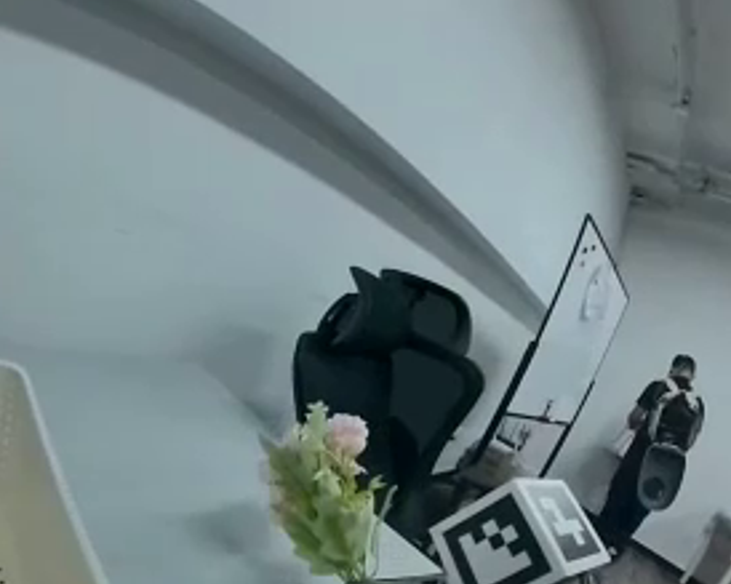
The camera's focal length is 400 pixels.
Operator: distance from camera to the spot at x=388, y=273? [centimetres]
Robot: It's 114.8 cm away.
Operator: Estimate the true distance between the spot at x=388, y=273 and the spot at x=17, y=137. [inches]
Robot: Best guess: 36.4 in.
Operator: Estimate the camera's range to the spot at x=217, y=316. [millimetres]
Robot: That's 1062 mm.
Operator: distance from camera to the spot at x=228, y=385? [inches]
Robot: Estimated at 44.9 in.
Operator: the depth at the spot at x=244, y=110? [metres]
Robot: I'd say 0.977 m.
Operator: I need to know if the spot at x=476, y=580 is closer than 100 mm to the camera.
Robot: nope
